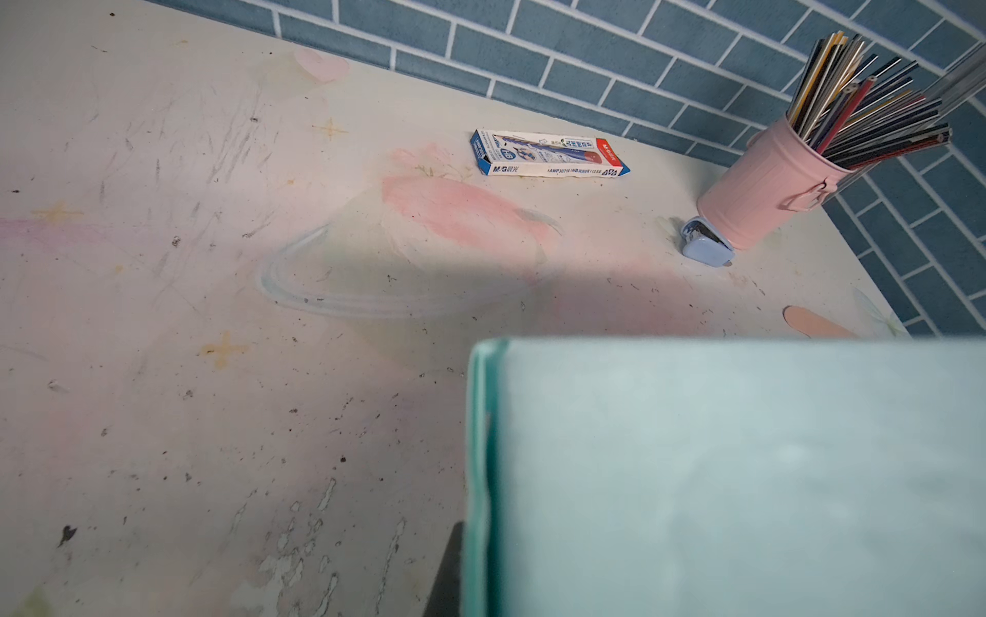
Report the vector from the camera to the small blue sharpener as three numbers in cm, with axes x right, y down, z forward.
[26.0, -9.5, 39.6]
